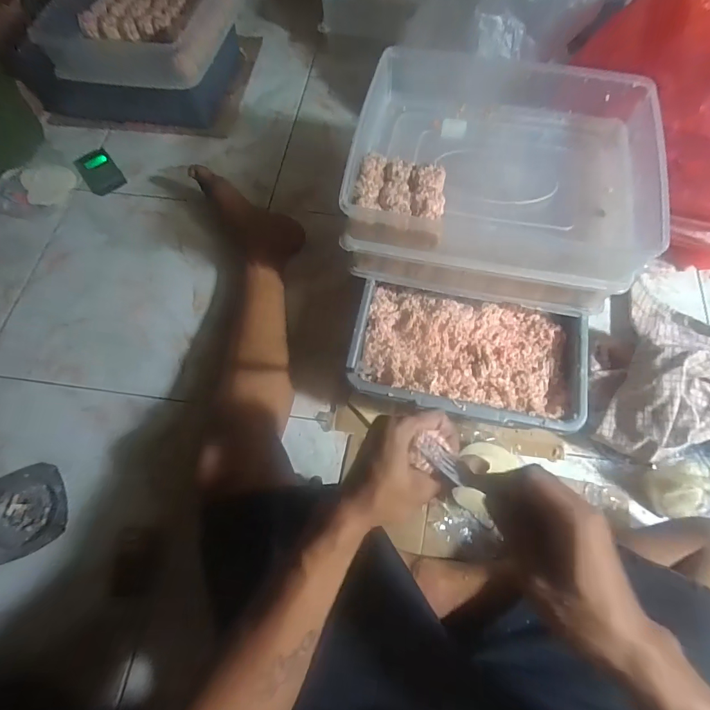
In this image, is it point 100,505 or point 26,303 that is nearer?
point 100,505

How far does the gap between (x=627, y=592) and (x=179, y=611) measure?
547 millimetres

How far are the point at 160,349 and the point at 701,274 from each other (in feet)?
3.134

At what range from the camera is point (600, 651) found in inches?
9.75

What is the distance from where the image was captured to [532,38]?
62.2 cm

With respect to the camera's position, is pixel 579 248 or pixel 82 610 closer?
pixel 579 248

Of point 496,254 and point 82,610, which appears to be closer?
point 496,254

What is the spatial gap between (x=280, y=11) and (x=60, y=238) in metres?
0.817

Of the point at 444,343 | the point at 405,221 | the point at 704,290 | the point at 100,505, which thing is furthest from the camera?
the point at 704,290

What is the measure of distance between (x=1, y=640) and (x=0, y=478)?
0.211 m

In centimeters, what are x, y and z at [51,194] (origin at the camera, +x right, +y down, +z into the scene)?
(-60.8, -32.5, 81.1)

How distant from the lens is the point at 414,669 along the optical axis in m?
0.414

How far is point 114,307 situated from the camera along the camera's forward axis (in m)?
0.715

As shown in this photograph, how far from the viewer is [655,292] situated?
0.660 meters

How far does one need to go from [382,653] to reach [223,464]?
266 millimetres

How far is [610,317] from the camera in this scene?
645mm

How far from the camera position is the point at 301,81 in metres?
0.902

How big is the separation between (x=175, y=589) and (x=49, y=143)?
0.937 metres

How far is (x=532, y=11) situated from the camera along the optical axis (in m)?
0.582

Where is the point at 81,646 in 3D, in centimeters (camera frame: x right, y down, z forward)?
(-36.2, 38.7, 54.6)

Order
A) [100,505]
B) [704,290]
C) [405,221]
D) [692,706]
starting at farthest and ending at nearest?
[704,290] > [100,505] > [405,221] > [692,706]

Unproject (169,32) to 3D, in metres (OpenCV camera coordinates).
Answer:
(-0.341, -0.602, 0.735)

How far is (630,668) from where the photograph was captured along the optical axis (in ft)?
0.794
